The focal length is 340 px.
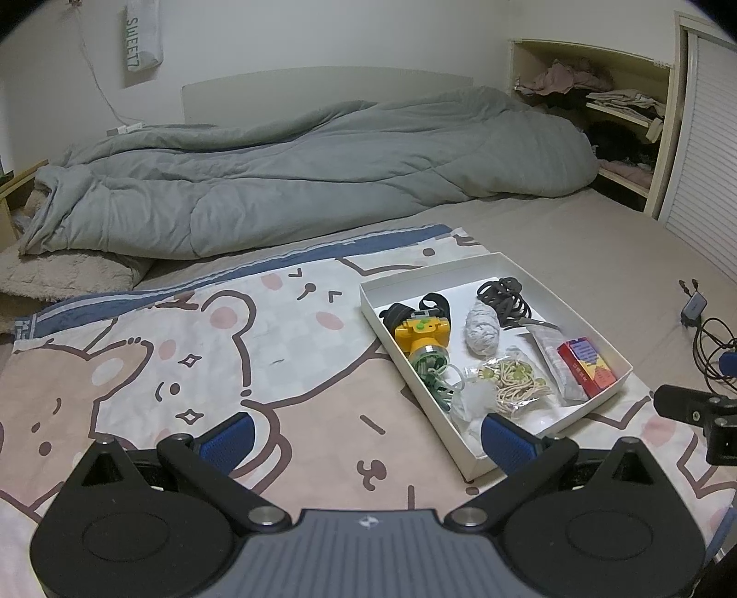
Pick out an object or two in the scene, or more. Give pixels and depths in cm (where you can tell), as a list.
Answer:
- white thread ball (482, 331)
- yellow headlamp (422, 334): 41.7 cm
- grey duvet (295, 180): 72.6 cm
- white shallow box (442, 405)
- red card box (587, 366): 38.0 cm

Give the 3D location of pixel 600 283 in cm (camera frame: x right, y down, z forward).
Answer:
(49.6, -11.3, 60.5)

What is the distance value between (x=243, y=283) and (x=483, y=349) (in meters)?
0.396

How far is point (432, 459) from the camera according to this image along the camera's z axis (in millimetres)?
340

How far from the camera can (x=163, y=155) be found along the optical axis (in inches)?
26.68

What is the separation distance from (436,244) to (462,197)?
0.333 meters

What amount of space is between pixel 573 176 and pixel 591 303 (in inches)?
28.06

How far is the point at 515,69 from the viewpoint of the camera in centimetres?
114.3

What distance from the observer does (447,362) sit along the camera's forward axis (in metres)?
0.401

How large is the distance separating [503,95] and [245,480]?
4.990ft

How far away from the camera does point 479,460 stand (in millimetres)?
293

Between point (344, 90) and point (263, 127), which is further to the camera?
point (344, 90)

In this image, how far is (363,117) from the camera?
947 mm

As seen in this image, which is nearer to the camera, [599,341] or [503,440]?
[503,440]

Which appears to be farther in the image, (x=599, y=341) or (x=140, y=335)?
(x=140, y=335)

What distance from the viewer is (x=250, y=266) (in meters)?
0.630

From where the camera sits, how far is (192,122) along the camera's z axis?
0.891m

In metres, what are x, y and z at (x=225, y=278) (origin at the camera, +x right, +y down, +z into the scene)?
(-0.266, -0.107, 0.598)
